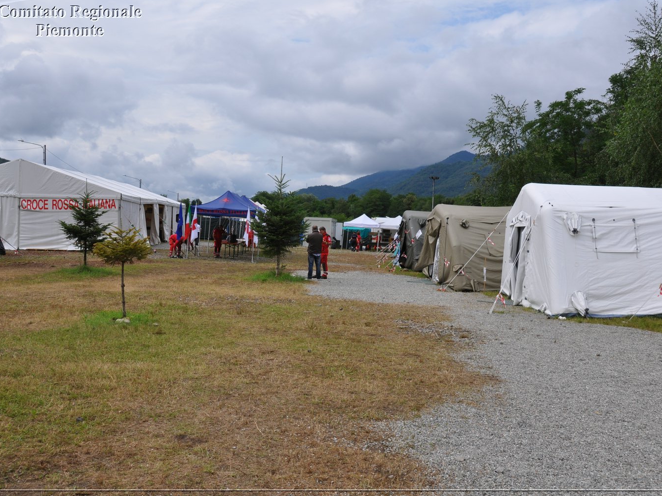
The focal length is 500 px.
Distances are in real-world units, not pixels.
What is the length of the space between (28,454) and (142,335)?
378 cm

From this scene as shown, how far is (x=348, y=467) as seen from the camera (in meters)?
3.66

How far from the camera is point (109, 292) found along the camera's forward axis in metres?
11.5

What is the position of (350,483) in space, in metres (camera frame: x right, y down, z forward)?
(0.14, 1.62, 3.45)

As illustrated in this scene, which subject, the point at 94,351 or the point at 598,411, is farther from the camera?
the point at 94,351

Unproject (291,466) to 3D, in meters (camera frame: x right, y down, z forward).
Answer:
(-0.29, 1.59, 3.63)

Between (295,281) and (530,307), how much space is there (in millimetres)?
6952

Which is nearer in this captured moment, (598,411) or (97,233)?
(598,411)

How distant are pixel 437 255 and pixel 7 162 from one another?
19.5 metres

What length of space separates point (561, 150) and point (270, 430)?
3697cm

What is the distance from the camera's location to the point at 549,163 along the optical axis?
2913 cm

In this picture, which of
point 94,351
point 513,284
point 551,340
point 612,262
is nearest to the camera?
point 94,351

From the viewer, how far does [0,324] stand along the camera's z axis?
7691 millimetres

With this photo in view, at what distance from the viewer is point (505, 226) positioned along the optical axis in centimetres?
1495

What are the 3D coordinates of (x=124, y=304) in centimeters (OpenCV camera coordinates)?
(-337, 93, 817)

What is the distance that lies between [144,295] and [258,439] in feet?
26.4

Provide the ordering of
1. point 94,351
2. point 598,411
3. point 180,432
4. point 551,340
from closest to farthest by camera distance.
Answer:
1. point 180,432
2. point 598,411
3. point 94,351
4. point 551,340

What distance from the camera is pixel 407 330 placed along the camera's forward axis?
8.89 m

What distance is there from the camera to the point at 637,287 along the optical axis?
10.6 meters

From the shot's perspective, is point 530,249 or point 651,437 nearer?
point 651,437

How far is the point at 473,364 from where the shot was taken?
6764 millimetres

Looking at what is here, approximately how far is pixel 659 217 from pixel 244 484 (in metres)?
10.9

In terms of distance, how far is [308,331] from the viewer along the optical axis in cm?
832
